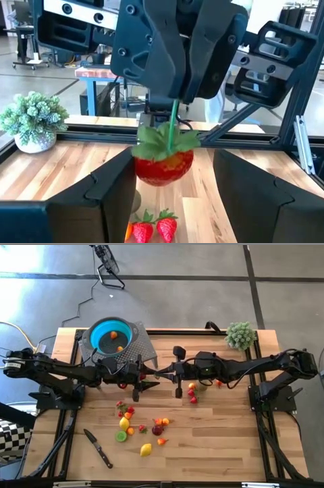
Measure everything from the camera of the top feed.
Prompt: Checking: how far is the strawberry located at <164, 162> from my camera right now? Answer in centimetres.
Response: 10.3 cm from the camera.

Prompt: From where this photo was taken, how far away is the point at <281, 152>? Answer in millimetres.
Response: It's 637 mm away.

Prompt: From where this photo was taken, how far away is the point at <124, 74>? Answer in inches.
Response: Roughly 5.6 in.

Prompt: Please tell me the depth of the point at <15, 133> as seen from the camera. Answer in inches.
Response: It's about 19.4 in away.

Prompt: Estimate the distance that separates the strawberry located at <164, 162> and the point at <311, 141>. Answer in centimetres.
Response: Close to 72.9 cm.

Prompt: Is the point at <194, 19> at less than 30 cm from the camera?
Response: Yes.

